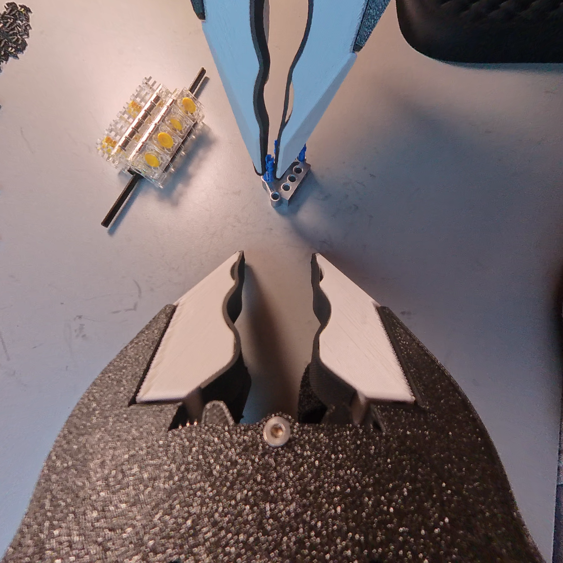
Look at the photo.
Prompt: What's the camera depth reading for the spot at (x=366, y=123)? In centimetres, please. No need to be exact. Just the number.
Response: 18

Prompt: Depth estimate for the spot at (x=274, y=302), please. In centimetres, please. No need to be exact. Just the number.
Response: 15

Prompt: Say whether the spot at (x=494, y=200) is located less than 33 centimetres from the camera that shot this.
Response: Yes.

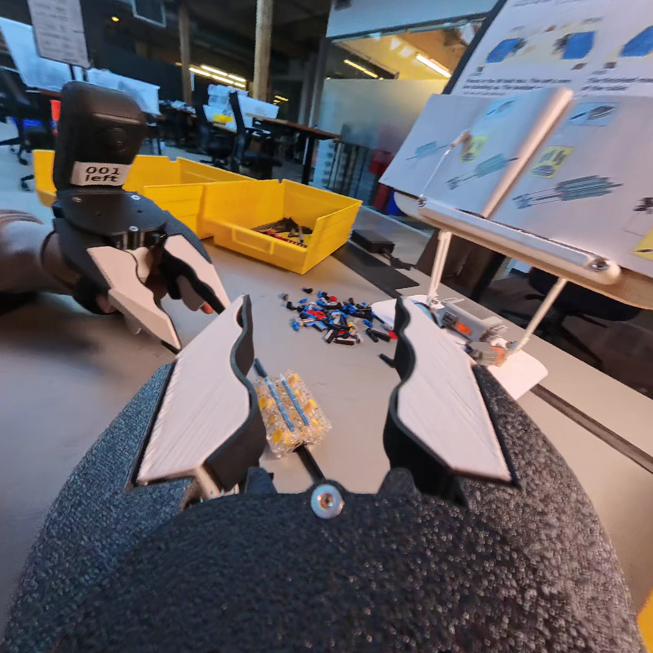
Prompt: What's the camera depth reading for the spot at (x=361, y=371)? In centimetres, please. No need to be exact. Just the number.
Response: 31

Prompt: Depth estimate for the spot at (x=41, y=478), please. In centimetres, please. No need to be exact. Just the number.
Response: 17

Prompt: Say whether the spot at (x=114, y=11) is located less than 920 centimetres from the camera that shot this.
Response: Yes.

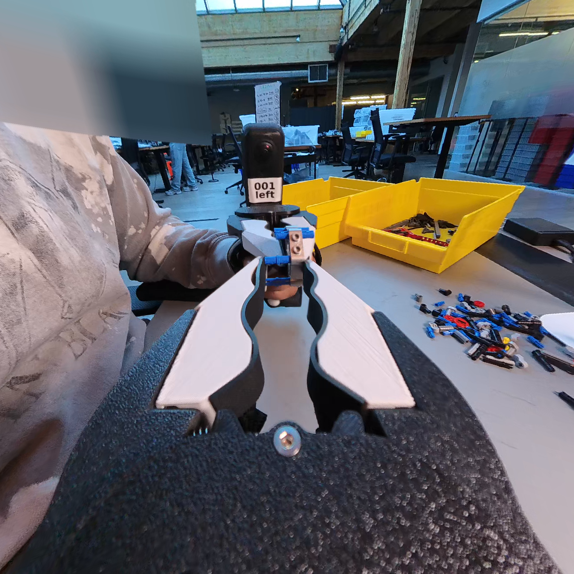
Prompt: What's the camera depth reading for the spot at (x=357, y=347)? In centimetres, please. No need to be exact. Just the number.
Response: 8

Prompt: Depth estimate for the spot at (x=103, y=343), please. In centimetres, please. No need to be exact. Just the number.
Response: 23

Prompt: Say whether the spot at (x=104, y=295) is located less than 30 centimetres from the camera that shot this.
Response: Yes.

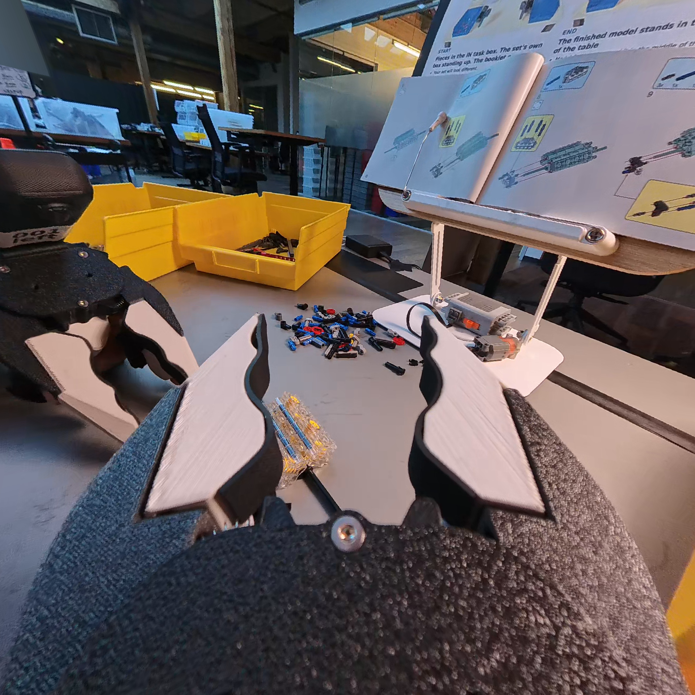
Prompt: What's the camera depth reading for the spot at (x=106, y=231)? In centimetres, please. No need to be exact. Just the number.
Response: 37

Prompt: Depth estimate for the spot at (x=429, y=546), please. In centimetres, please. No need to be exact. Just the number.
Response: 5

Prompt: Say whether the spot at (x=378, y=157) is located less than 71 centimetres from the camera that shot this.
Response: Yes.

